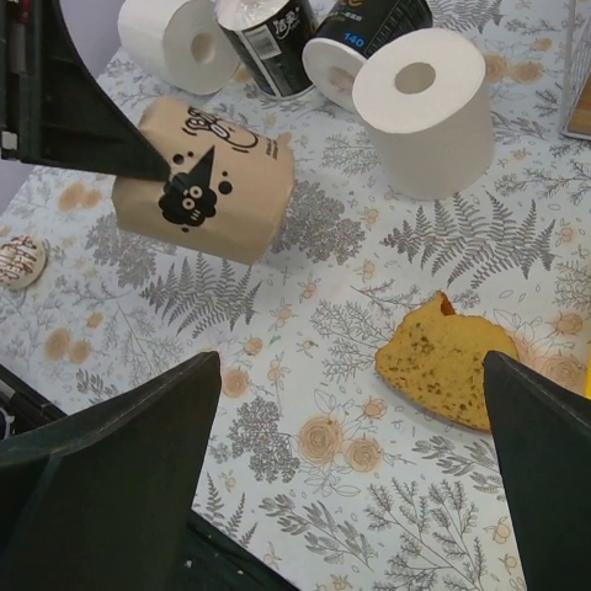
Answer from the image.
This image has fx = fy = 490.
In a sideways sweep starting at the far right edge of the camera view, does the gripper line up with the plain white paper-towel roll at x=421, y=99 before or after its current spot?

Before.

Would pushing the plain white paper-towel roll at x=421, y=99 toward the tan paper towel roll at x=222, y=206 send it rightward in this image?

No.

